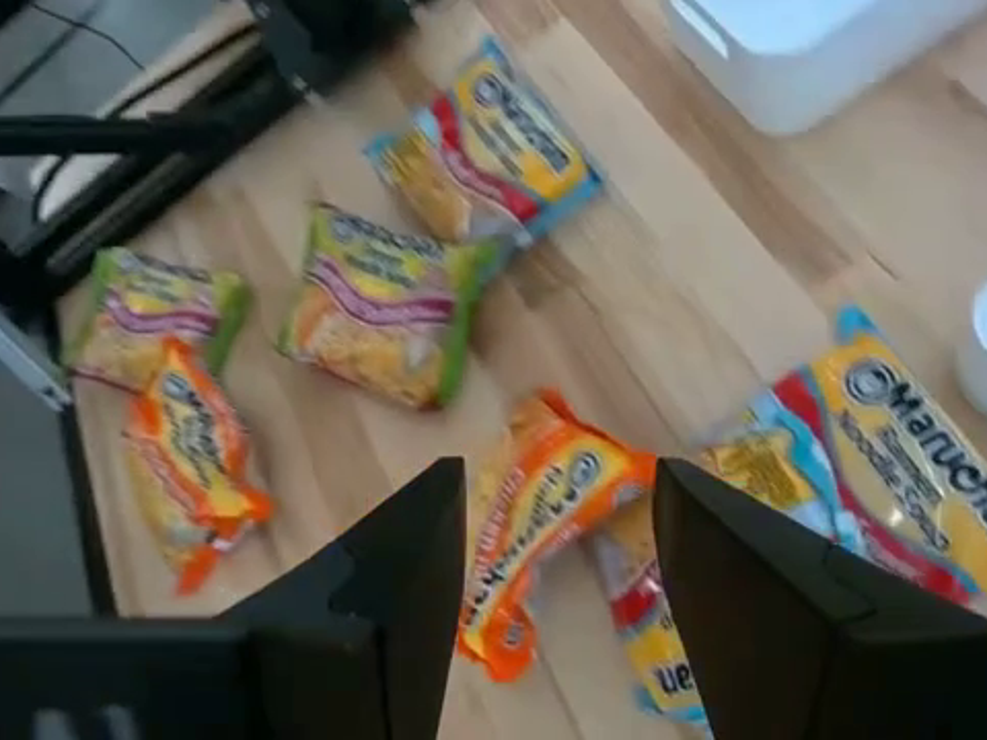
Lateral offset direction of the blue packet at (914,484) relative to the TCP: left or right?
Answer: right
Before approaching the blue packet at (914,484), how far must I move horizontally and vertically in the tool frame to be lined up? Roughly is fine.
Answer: right: 17 cm, down: 9 cm
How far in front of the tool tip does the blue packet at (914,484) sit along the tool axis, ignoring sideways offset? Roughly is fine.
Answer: approx. 15 cm
